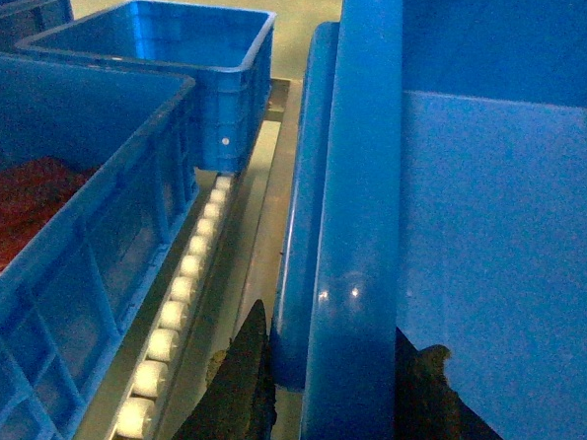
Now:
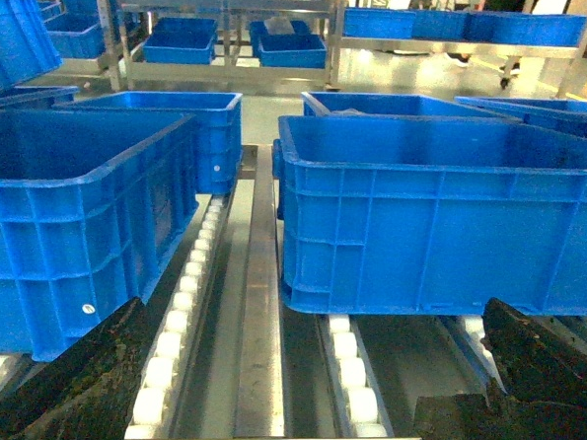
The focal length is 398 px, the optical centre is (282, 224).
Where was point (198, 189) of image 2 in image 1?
[201, 165]
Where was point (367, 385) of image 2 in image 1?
out of view
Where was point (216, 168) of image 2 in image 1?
[224, 141]
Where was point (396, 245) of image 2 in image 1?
hidden
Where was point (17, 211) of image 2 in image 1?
out of view
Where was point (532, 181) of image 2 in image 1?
out of view
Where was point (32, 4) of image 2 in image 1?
out of view
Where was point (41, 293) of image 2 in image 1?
out of view
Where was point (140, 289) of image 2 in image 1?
[86, 376]
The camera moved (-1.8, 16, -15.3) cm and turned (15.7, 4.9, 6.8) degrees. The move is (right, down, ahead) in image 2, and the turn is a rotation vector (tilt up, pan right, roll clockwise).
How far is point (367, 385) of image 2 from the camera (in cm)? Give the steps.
Same point in image 1: out of view, so can't triangulate
Depth ≈ 34.5 cm
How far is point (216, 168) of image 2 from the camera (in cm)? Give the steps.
Same point in image 1: (224, 141)
Lens distortion: small
Corrected for the turn = (224, 141) rotated by (-15.7, -4.9, -6.8) degrees = (187, 260)
Disparity in y = 260 − 168 = 92 px
Pixels from centre = 260 − 224 = 36 px
Depth = (focal length × move down − pixels from centre × move ahead) ÷ disparity = (398 × 16 − 36 × (-15.3)) ÷ 92 = (6368 − (-550.8)) ÷ 92 = 6918.8 ÷ 92 = 75.2 cm
